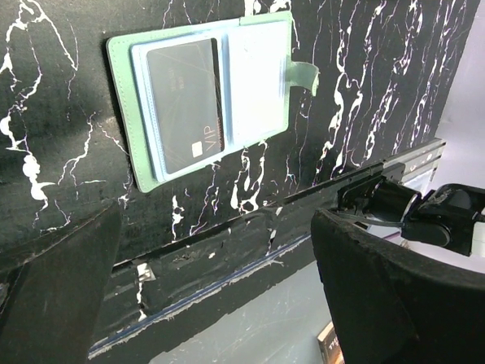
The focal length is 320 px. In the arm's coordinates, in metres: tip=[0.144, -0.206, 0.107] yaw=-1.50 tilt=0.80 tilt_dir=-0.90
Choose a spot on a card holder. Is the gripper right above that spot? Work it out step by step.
Card holder: at (174, 111)
Going straight down, the gripper lands at: (129, 154)
Gap right in the image ≈ 0.033 m
Gap up in the image ≈ 0.025 m
Image right, in the arm's axes = (cos(yaw), sin(yaw)) = (cos(-1.50), sin(-1.50)) = (0.071, -0.997)
Image up, in the arm's axes = (-sin(yaw), cos(yaw)) = (0.997, 0.071)
Move = gap right × image right + gap up × image up = 0.033 × (0.071, -0.997) + 0.025 × (0.997, 0.071) = (0.027, -0.031) m
New position = tip + move = (0.144, -0.206) + (0.027, -0.031) = (0.171, -0.237) m
Length of the move = √(0.027² + (-0.031)²) = 0.041 m
Lined up (within 0.02 m)? 0.041 ≥ 0.02, so no
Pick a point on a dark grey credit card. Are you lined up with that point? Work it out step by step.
Dark grey credit card: at (184, 70)
Going straight down, the gripper lands at: (129, 154)
Gap right in the image ≈ 0.042 m
Gap up in the image ≈ 0.050 m
Image right, in the arm's axes = (cos(yaw), sin(yaw)) = (cos(-1.50), sin(-1.50)) = (0.071, -0.997)
Image up, in the arm's axes = (-sin(yaw), cos(yaw)) = (0.997, 0.071)
Move = gap right × image right + gap up × image up = 0.042 × (0.071, -0.997) + 0.050 × (0.997, 0.071) = (0.053, -0.038) m
New position = tip + move = (0.144, -0.206) + (0.053, -0.038) = (0.197, -0.244) m
Length of the move = √(0.053² + (-0.038)²) = 0.065 m
Lined up (within 0.02 m)? 0.065 ≥ 0.02, so no
